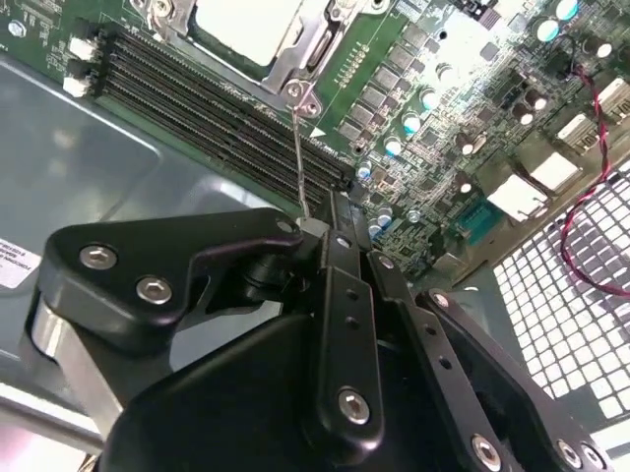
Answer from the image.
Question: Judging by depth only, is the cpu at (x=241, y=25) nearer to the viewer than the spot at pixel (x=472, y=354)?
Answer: Nope

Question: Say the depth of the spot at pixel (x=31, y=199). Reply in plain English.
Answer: It's about 15.6 centimetres away.

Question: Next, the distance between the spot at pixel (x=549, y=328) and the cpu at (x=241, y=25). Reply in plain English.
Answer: Best guess: 18.4 centimetres.

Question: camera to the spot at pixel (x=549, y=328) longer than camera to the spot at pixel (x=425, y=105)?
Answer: Nope

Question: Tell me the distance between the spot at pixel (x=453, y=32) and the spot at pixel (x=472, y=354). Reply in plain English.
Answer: Best guess: 14.1 centimetres.

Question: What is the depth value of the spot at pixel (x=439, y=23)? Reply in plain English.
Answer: That's 17.1 centimetres.

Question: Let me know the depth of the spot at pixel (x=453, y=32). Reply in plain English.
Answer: It's 17.2 centimetres away.

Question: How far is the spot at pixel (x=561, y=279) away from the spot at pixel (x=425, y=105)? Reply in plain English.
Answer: Just about 9.7 centimetres.

